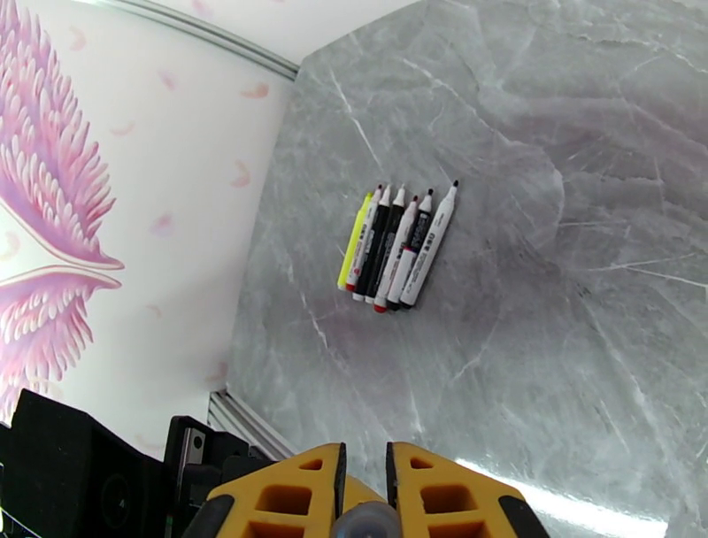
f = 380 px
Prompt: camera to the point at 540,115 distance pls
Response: 12.1in

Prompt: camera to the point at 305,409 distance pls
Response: 19.1in

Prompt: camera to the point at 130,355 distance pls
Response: 23.7in

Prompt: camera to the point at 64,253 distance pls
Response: 19.7in

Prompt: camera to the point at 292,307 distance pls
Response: 21.6in

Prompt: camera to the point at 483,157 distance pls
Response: 13.9in

